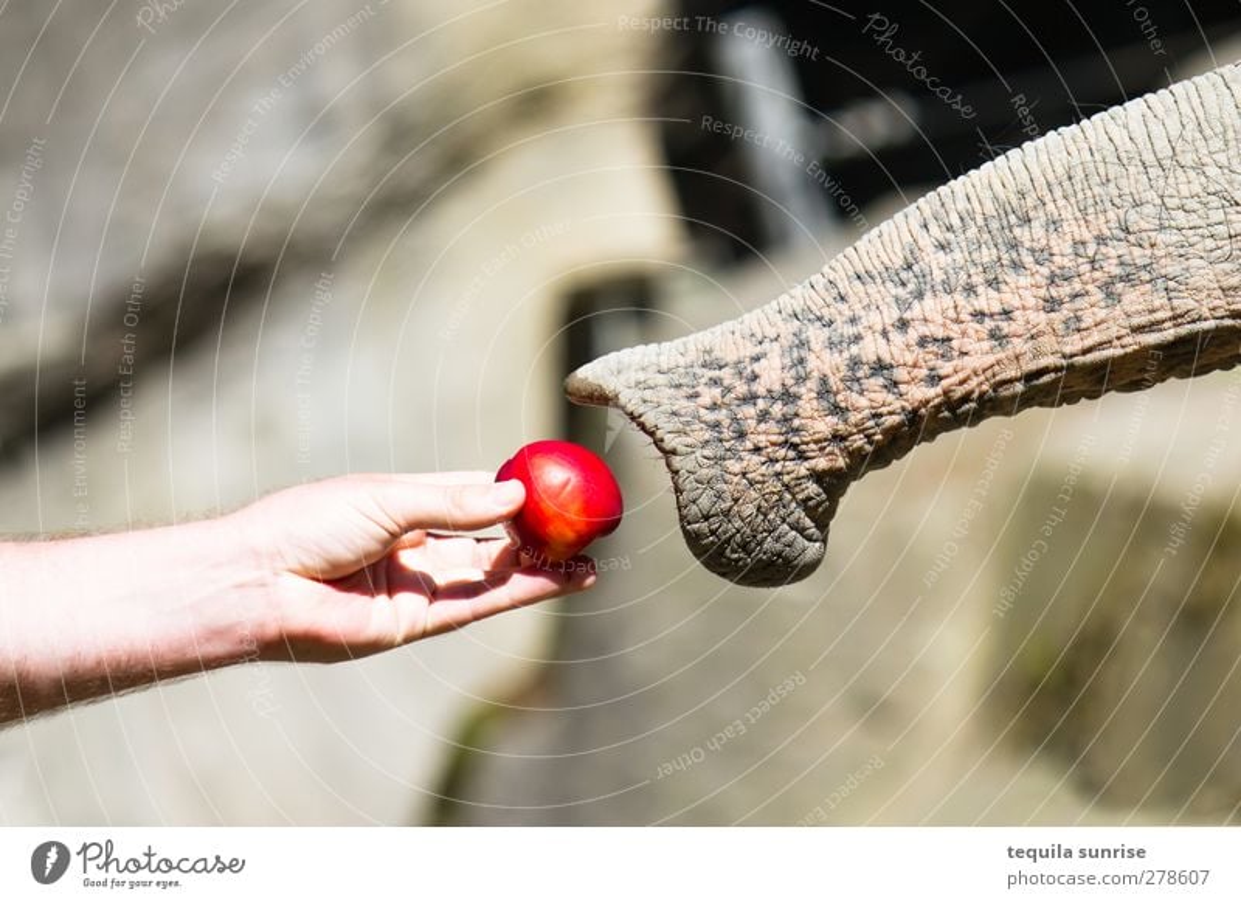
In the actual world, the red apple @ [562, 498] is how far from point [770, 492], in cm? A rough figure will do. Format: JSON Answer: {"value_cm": 11}
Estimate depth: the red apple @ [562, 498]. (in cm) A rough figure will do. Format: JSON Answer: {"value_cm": 100}
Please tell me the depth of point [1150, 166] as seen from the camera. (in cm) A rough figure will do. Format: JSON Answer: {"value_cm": 90}
